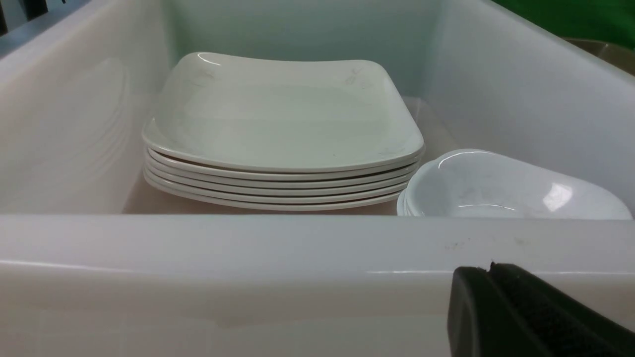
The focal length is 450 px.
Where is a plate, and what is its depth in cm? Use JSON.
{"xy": [254, 114], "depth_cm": 45.9}
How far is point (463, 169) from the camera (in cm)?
31.6
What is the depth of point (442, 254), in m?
0.148
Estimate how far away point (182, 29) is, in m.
0.566
